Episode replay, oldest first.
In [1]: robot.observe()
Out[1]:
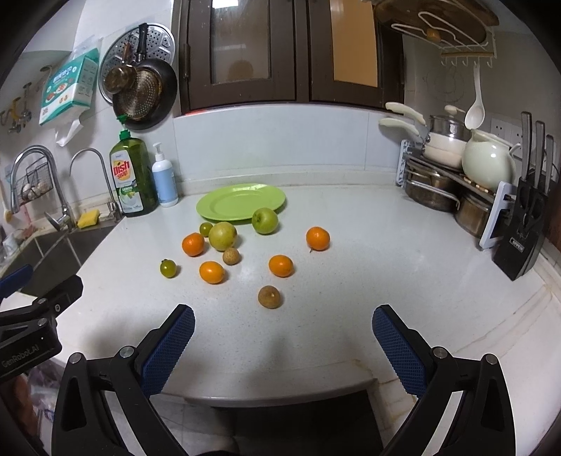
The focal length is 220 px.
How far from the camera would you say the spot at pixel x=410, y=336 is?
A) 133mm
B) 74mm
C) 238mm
B)
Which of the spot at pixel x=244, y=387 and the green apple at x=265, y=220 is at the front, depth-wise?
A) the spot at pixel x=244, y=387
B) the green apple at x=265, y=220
A)
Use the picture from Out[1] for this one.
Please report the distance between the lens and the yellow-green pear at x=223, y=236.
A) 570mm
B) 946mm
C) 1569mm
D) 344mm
D)
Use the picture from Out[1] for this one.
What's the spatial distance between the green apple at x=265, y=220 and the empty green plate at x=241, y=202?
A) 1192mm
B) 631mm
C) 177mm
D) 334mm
C)
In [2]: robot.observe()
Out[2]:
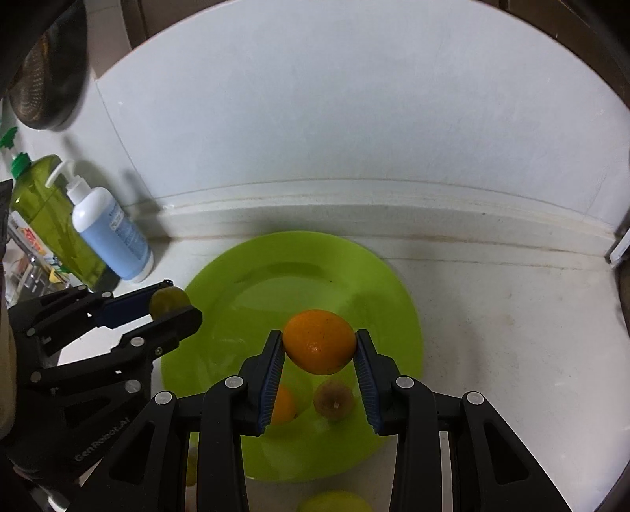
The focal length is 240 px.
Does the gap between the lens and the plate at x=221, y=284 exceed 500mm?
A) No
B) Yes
A)
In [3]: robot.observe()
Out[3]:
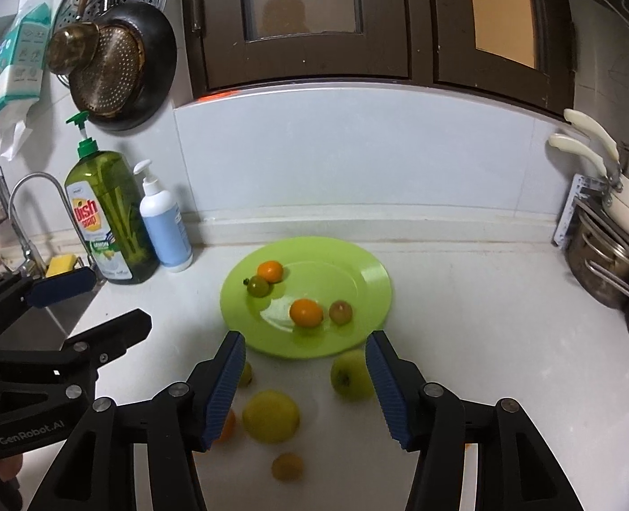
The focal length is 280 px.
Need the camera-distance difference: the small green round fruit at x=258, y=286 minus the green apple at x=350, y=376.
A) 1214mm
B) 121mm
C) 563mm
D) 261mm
B)
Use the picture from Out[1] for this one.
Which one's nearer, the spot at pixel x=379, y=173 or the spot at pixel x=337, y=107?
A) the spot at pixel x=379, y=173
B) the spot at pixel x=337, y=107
B)
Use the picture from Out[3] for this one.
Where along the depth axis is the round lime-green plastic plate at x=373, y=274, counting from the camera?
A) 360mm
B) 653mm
A)
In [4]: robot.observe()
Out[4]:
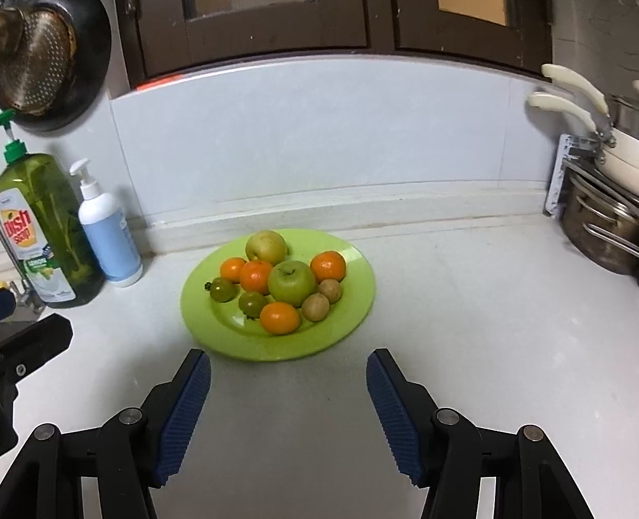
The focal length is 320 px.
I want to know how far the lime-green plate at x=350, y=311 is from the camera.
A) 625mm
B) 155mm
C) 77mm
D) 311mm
D)
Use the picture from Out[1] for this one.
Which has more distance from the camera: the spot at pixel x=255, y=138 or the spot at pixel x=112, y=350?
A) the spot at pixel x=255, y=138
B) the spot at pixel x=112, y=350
A)
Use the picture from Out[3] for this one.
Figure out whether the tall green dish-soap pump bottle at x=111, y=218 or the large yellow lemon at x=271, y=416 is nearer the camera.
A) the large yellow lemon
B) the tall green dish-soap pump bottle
A)
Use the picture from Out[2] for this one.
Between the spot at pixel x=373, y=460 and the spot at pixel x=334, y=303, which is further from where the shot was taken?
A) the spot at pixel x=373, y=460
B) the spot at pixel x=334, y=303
B)
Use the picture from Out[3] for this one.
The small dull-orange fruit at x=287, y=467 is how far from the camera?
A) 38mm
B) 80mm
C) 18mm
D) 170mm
D)
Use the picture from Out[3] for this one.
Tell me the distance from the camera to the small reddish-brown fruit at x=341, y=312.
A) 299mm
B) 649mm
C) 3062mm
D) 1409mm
A)
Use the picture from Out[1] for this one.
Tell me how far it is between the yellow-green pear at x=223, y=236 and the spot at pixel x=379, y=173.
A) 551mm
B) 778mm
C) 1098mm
A)
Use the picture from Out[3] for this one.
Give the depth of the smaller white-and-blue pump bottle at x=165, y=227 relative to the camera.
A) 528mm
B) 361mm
B)
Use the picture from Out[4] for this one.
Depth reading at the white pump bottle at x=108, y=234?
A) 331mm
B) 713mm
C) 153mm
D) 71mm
A)
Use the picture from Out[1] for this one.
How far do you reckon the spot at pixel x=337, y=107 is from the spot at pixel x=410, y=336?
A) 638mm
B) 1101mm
A)
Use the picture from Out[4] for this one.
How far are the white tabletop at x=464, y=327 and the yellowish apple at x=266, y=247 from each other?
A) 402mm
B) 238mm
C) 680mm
B)
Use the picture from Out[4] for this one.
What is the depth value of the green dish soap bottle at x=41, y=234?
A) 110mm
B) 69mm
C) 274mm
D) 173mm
C)
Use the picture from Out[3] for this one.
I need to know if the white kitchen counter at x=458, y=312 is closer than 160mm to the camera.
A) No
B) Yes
A)
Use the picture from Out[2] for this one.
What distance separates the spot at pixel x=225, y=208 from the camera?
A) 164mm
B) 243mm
B)
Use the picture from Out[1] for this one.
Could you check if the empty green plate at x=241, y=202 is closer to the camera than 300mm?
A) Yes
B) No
B)
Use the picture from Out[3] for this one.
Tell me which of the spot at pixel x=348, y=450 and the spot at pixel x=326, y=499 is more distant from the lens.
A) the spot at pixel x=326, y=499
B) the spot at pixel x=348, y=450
B)
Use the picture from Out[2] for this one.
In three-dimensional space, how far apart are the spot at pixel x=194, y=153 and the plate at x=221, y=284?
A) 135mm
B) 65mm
A)
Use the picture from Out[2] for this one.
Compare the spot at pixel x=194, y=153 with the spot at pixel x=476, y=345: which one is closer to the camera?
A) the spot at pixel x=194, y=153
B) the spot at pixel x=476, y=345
B)
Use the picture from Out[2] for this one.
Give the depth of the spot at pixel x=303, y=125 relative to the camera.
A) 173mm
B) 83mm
A)
